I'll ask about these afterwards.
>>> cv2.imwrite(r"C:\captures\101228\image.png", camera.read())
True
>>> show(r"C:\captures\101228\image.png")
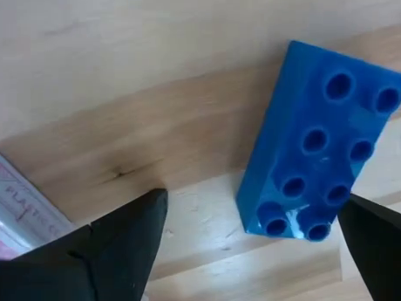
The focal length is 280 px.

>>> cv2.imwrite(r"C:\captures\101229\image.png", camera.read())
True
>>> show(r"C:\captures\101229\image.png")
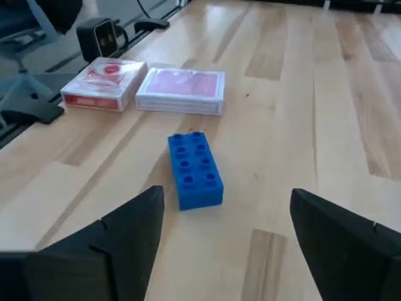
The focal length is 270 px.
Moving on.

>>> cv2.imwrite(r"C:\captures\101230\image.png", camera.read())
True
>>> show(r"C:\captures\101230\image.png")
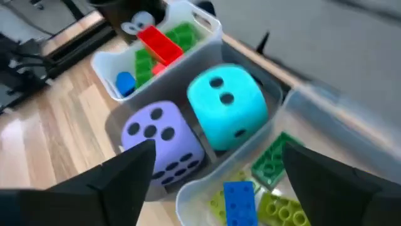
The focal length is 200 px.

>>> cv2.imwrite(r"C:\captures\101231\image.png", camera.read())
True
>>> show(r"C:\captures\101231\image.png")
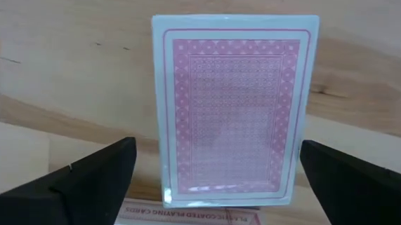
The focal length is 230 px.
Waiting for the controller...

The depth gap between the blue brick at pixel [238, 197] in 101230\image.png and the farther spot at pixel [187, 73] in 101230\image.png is 74 mm.
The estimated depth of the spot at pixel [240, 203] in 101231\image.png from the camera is 114 mm.
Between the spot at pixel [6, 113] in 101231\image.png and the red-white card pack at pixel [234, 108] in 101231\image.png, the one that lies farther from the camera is the spot at pixel [6, 113] in 101231\image.png.
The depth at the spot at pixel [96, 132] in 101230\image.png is 371 mm.
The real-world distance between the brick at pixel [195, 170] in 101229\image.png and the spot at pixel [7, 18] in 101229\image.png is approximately 1515 mm.
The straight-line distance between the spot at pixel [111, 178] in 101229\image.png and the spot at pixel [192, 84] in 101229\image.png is 139 mm.
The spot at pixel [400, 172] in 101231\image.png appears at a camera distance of 136 mm.
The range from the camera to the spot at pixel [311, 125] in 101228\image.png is 74 mm.
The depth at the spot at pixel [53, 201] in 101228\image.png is 104 mm.
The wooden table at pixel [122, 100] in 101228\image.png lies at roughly 89 mm from the camera.
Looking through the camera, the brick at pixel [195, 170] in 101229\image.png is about 201 mm away.
